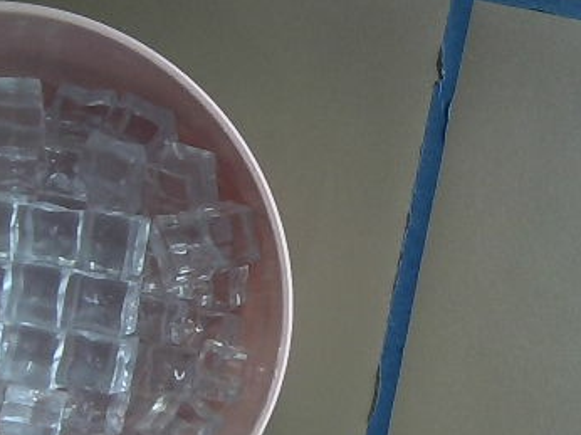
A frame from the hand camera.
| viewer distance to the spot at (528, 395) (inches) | 14 |
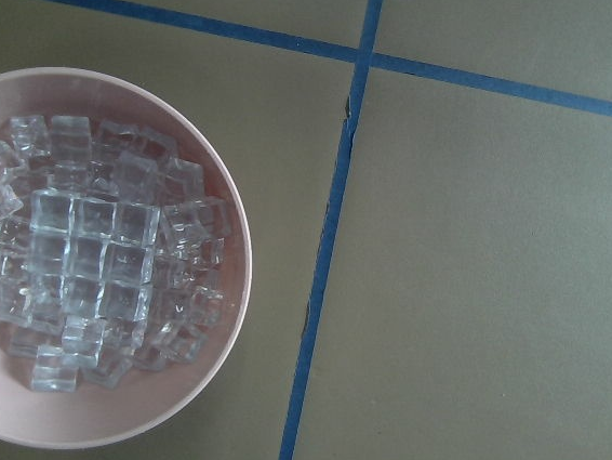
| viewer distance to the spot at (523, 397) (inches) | 15 |
